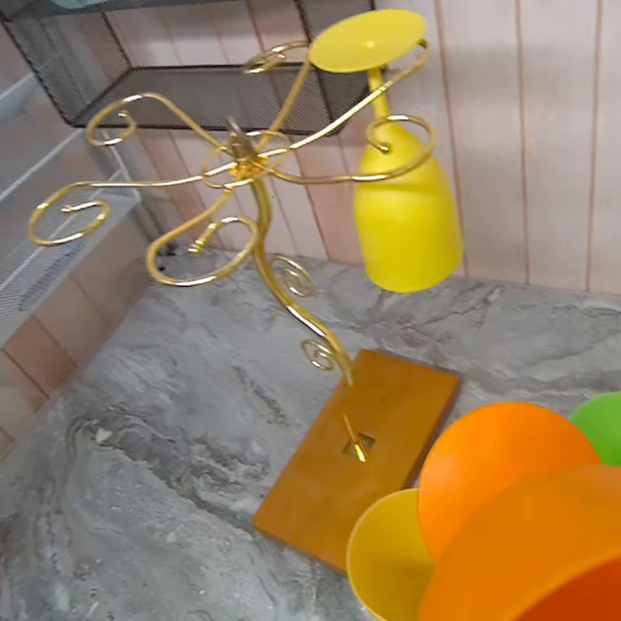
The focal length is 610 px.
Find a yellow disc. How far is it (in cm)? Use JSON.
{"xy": [372, 38], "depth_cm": 39.0}
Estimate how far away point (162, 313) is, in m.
0.831
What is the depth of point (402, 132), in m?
0.435
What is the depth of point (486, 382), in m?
0.639
